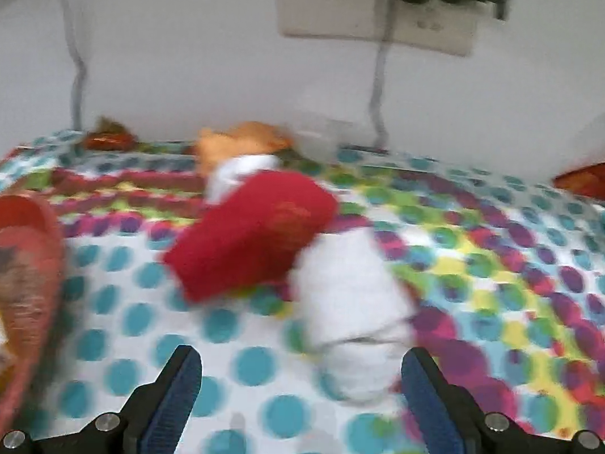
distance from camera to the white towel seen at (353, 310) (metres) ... 0.154
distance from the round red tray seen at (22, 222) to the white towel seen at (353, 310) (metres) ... 0.324
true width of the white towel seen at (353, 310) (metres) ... 0.054
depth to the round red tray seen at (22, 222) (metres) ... 0.265
